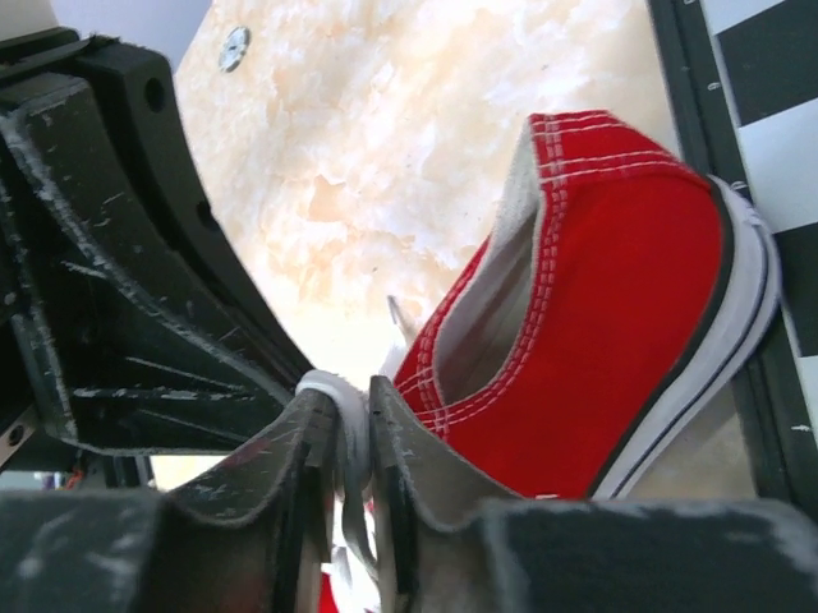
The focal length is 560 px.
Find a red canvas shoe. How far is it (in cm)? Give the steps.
Position in the image: (594, 328)
Edge pixels: (476, 252), (714, 392)
Size in pixels = sqrt((714 - 476)^2 + (392 - 252)^2) = 276 px
Real size ≈ 7.4 cm
Depth = focal length * real size / size in pixels = 560 * 7.4 / 276 = 15.0 cm
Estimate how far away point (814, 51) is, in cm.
15.6
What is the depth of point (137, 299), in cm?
12.4
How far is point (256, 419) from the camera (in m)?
0.155
